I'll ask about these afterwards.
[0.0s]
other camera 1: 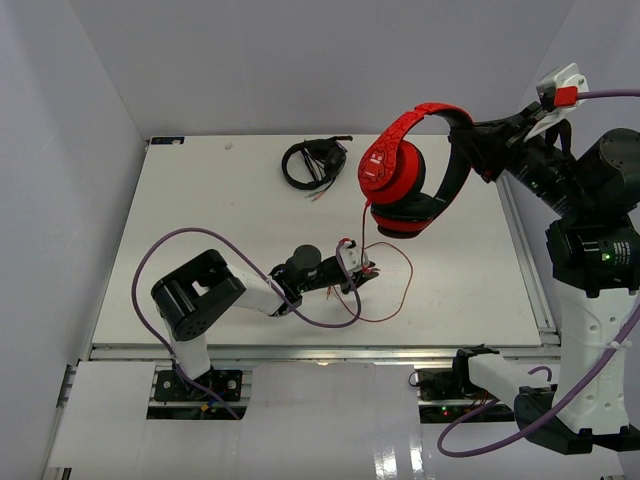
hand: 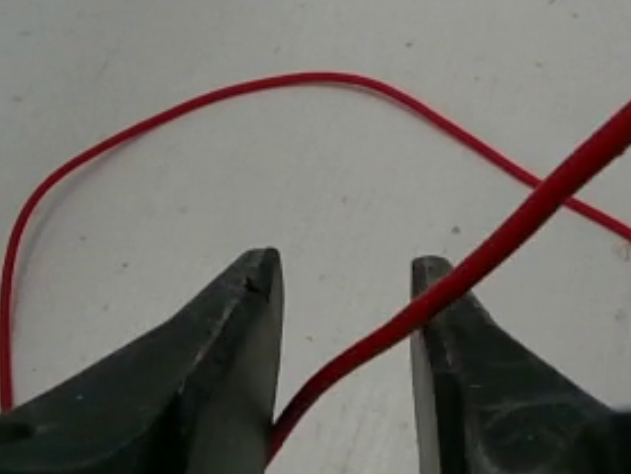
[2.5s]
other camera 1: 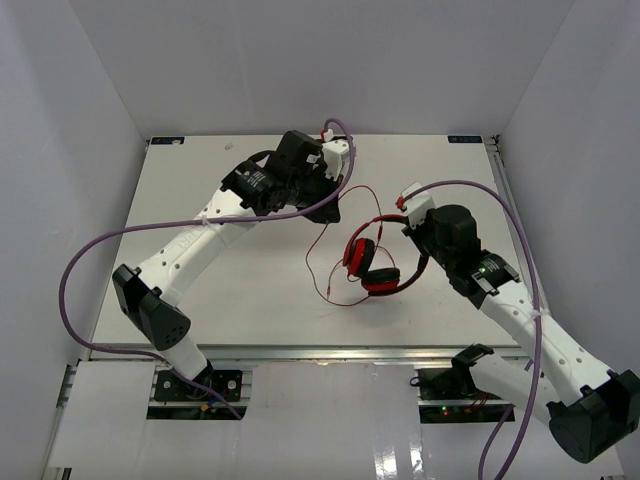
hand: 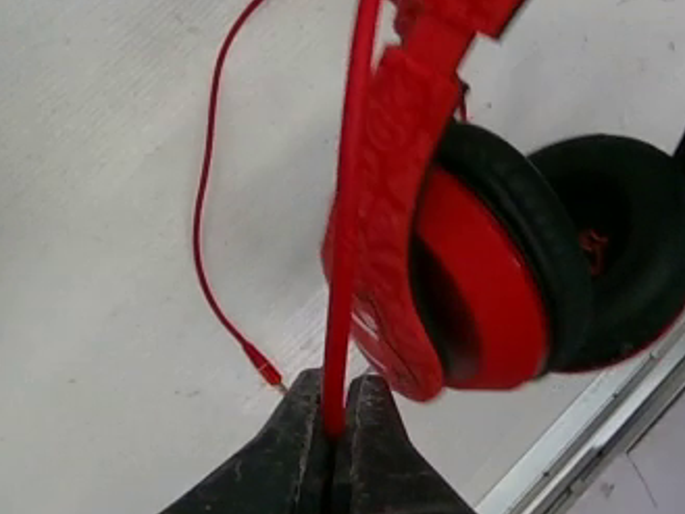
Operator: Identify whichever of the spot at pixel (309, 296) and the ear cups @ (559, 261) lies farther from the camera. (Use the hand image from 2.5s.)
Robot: The spot at pixel (309, 296)
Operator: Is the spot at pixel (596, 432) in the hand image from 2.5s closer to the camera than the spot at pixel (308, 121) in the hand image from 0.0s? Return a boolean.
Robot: False
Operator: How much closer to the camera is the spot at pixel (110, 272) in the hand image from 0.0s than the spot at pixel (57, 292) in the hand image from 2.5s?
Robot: 11.1 cm
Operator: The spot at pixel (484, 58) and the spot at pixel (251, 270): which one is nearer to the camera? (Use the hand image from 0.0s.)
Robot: The spot at pixel (251, 270)
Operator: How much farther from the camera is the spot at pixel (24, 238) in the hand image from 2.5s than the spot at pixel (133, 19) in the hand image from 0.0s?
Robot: 5.6 cm
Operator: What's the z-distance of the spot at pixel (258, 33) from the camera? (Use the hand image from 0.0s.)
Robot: 31.0 cm
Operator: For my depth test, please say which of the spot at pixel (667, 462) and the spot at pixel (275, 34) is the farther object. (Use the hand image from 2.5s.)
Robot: The spot at pixel (667, 462)
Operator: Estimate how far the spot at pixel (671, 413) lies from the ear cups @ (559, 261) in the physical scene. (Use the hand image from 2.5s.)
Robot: 28.8 cm
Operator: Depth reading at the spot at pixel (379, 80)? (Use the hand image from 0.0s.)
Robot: 29.1 cm
